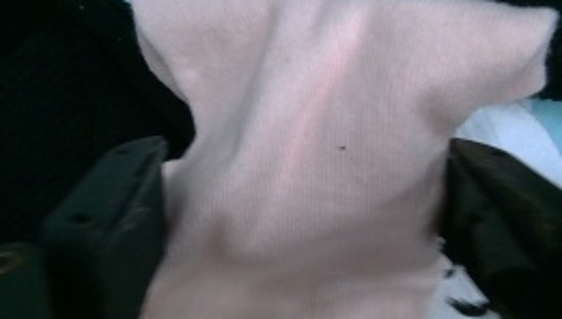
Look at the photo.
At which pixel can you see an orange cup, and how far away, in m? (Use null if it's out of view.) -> null
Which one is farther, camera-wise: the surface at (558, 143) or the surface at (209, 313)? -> The surface at (558, 143)
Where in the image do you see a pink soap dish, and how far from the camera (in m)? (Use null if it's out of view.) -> null
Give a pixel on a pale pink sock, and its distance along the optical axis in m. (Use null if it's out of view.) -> (315, 188), 0.08 m
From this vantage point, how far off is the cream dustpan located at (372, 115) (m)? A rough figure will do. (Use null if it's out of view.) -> null
